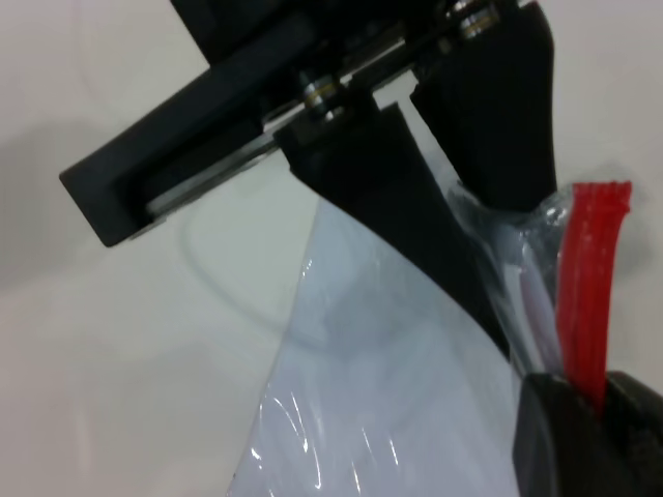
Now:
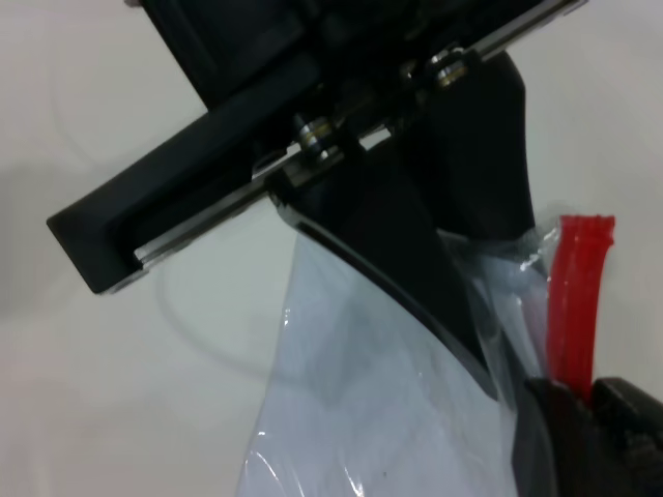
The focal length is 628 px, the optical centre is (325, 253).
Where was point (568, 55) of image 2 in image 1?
out of view
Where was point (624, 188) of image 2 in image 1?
out of view
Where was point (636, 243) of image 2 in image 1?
out of view
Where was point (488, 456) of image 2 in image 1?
hidden
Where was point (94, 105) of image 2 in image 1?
[119, 34]
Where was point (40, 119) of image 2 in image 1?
[65, 51]
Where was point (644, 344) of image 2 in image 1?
out of view
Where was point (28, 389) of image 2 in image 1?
[63, 325]
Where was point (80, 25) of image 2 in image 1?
out of view
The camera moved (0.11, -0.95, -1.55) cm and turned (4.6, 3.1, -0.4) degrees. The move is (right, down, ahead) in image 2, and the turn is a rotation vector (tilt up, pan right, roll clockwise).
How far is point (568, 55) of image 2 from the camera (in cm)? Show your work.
Match in image 1: out of view, so can't triangulate
Estimated depth ≈ 34.0 cm
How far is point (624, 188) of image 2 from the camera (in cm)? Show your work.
Match in image 1: out of view, so can't triangulate
Estimated depth ≈ 30.2 cm
